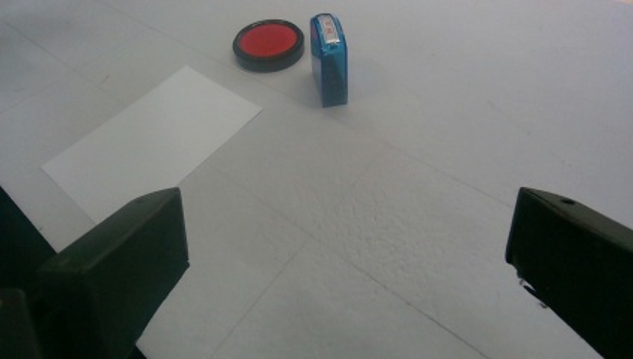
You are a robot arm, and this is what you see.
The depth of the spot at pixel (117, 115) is 0.28 m.
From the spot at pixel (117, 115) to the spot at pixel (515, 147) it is 0.33 m.
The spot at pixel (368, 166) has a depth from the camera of 0.23 m.
